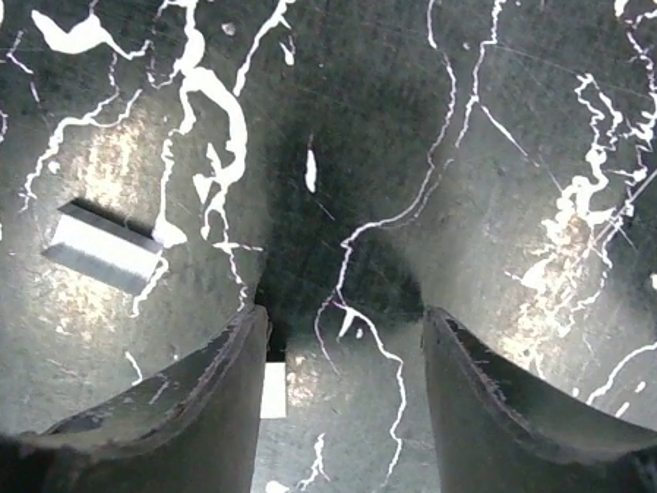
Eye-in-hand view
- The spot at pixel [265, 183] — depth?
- Approx. 14.3 cm.
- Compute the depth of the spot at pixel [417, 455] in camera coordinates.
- Approx. 17.0 cm.
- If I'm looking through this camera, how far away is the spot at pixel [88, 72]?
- Approx. 13.4 cm.
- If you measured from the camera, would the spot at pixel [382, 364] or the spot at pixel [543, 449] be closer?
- The spot at pixel [543, 449].
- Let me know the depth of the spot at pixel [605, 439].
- Approx. 6.5 cm.
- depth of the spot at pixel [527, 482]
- Approx. 6.4 cm.
